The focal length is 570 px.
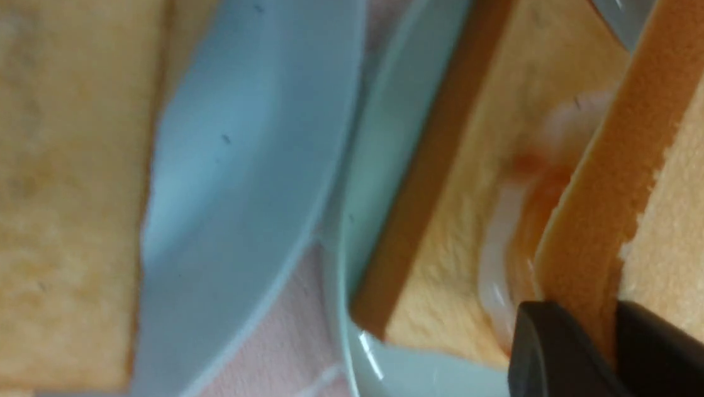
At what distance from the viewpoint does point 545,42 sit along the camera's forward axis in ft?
0.52

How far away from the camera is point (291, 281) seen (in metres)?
0.14

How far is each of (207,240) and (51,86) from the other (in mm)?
52

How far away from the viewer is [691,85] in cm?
11.0

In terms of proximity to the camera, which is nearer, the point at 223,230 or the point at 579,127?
the point at 223,230

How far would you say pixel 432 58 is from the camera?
0.15m

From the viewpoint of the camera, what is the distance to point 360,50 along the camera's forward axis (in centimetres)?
11.8

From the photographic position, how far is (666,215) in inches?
4.53

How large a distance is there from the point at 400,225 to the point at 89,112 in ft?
0.29

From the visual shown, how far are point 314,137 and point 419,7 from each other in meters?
0.05

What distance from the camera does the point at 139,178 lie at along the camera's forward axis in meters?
0.08

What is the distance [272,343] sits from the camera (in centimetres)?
14.5

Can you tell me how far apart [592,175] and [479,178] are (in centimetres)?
4.3

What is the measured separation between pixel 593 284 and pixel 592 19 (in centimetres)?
9.9

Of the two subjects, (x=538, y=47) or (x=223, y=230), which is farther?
(x=538, y=47)

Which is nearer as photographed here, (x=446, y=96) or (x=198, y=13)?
(x=198, y=13)

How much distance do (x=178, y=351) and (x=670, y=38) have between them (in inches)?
4.51

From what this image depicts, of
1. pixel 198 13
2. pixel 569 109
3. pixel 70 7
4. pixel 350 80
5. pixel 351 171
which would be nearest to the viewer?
pixel 70 7

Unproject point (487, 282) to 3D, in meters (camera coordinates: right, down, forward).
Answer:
(0.039, 0.024, 0.163)

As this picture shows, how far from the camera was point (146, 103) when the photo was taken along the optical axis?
0.259 feet

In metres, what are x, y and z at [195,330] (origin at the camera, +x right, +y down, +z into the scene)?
(-0.030, 0.026, 0.111)

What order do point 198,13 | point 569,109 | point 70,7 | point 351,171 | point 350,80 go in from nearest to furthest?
point 70,7, point 198,13, point 350,80, point 351,171, point 569,109

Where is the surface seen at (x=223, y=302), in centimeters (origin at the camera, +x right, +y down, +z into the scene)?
(-2.6, 2.1, 11.3)
